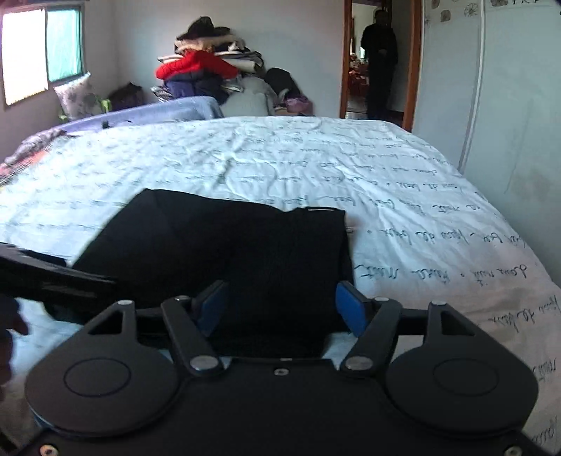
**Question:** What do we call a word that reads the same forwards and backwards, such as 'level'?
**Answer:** A word that reads the same in both directions is called a palindrome.

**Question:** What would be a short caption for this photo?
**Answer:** Gripper facing dark garment on bed

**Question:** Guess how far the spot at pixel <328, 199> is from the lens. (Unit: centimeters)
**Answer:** ~33.5 centimeters.

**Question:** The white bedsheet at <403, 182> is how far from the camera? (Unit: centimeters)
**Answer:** ~37.2 centimeters.

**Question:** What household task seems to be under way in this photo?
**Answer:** Folding clothes on a bed

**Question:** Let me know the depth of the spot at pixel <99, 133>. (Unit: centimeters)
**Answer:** ~79.7 centimeters.

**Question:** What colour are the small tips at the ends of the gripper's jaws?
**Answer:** The tips are blue.

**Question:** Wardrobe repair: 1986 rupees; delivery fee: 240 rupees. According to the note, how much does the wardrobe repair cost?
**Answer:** 1986 rupees

